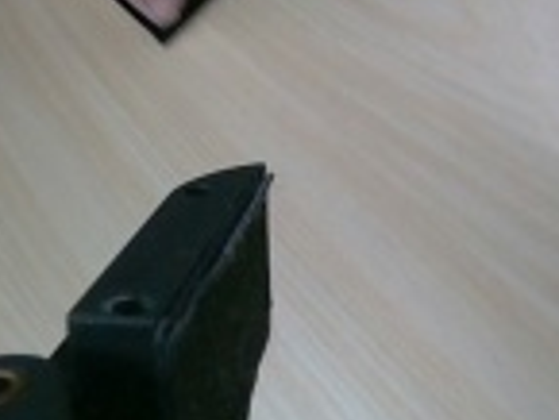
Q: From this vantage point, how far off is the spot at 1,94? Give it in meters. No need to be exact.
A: 0.33m.
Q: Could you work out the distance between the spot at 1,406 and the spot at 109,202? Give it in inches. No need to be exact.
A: 8in.
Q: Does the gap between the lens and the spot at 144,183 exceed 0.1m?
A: Yes.
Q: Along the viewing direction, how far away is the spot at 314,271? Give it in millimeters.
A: 222mm.
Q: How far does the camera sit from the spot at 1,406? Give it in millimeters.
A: 72mm.
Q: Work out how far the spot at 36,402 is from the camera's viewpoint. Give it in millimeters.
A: 71mm.
